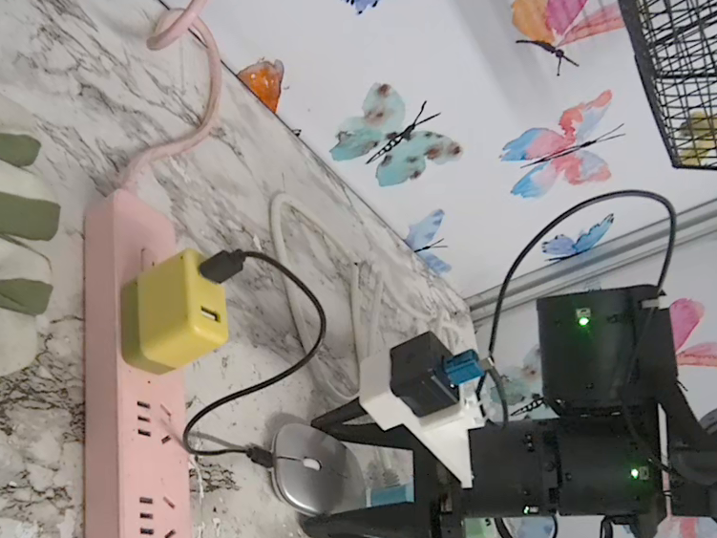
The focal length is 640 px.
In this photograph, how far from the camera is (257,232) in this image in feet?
1.602

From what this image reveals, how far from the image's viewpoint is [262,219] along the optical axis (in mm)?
503

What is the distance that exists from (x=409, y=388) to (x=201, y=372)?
12.7 cm

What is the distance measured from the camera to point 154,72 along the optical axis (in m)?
0.440

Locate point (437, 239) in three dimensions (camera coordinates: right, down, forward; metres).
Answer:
(0.095, -0.030, 0.871)

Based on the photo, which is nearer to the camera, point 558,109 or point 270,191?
point 270,191

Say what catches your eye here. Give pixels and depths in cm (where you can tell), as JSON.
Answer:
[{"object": "yellow charger", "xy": [176, 313], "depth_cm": 26.7}, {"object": "black cable", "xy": [221, 267]}]

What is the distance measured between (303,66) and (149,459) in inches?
16.35

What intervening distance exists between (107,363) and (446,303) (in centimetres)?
62.3

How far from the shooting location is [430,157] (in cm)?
74.1

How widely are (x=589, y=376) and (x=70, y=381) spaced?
26.6cm

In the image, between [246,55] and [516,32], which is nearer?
[246,55]

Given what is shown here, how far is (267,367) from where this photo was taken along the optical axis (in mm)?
436

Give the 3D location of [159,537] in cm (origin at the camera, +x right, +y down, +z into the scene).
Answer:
(-8.6, 10.9, 25.8)

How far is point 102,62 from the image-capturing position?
394mm

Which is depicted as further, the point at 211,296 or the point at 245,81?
the point at 245,81

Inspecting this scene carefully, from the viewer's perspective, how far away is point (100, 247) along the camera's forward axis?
1.015ft

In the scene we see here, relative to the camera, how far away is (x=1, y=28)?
326 mm
